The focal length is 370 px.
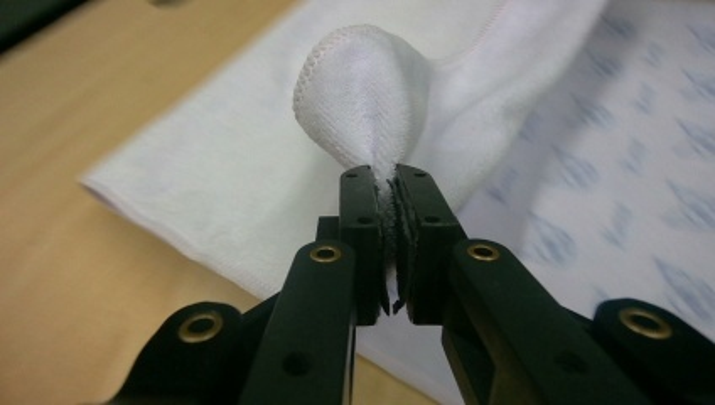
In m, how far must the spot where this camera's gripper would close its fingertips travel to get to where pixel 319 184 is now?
0.120

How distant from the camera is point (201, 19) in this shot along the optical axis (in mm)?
353

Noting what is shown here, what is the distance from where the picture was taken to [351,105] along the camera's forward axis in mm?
123

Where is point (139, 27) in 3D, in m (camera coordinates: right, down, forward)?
(-0.215, -0.172, 0.357)

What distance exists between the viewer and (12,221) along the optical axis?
0.236 meters

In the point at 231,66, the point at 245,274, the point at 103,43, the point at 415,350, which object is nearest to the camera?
the point at 415,350

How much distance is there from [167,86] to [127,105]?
34 mm

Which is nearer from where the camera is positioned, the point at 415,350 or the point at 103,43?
the point at 415,350

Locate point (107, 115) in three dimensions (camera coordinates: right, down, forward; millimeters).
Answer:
(-198, -69, 286)

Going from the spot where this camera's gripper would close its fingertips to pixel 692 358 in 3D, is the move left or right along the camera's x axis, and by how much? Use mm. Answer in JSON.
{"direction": "right", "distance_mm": 39}

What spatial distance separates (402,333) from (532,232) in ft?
0.288

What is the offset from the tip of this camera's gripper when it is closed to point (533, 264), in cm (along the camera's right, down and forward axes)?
(7.9, 2.9, 7.3)

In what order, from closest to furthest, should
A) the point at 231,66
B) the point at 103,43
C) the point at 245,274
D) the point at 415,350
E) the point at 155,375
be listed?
the point at 155,375 < the point at 415,350 < the point at 245,274 < the point at 231,66 < the point at 103,43

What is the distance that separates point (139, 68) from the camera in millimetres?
318

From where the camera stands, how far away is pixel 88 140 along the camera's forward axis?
272mm

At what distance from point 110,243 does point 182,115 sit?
0.109m

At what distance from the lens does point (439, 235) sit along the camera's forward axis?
0.081 metres

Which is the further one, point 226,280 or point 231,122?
point 231,122

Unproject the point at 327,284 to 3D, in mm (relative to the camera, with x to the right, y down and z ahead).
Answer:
(-5, 15, 67)

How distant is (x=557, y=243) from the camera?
0.618ft

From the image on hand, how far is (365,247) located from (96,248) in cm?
20.9

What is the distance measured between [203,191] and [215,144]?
0.134 ft

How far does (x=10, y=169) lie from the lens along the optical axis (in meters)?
0.264

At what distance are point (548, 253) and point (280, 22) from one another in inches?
11.60

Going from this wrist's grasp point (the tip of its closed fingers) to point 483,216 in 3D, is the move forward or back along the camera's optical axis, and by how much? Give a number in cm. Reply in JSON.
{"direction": "forward", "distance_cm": 9.0}

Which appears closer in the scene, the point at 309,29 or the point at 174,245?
the point at 174,245

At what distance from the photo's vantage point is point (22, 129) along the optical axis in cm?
28.8
